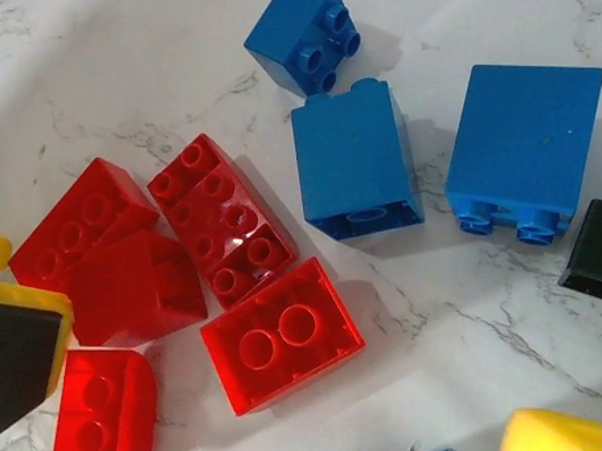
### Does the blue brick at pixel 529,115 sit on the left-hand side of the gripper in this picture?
No

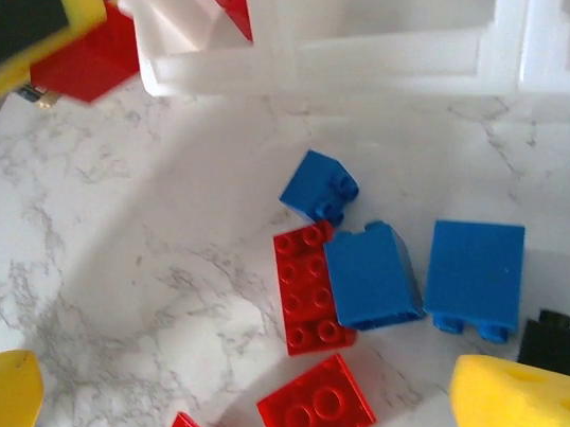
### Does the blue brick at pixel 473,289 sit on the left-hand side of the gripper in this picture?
No

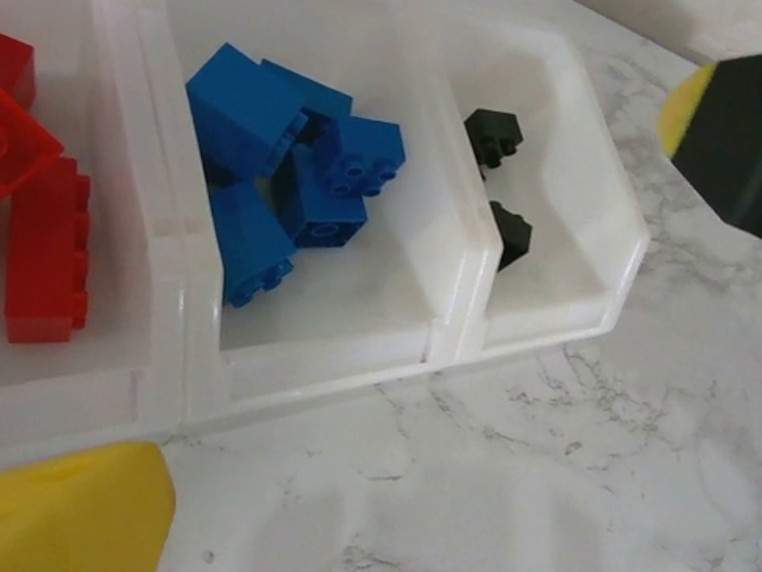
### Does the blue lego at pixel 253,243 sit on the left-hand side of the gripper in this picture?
Yes

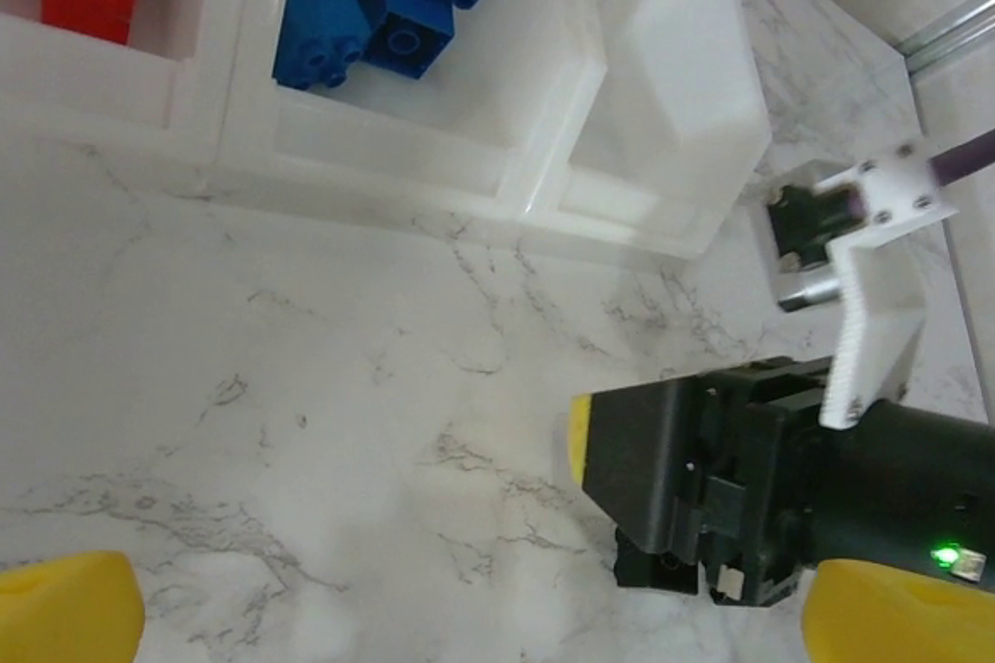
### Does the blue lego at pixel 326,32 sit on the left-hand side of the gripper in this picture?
Yes

